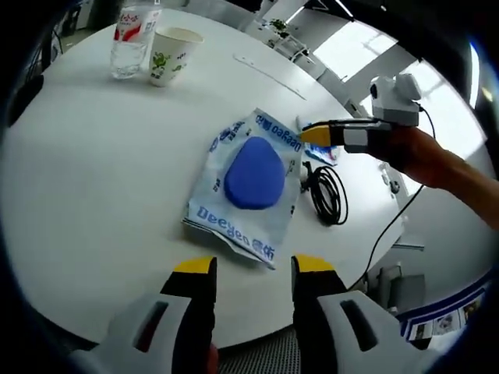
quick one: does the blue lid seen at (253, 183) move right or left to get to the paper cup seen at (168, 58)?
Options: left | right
left
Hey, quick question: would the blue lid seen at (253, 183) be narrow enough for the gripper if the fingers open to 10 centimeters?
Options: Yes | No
Yes
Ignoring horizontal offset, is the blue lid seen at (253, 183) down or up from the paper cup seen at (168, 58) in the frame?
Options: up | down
down
